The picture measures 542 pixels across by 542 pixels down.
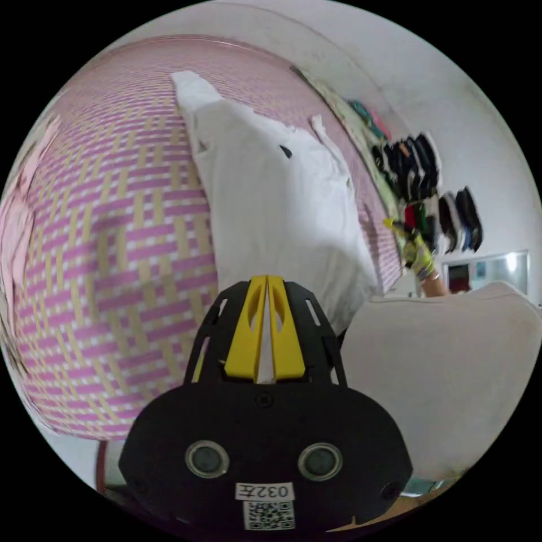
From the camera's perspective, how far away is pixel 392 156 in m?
0.732
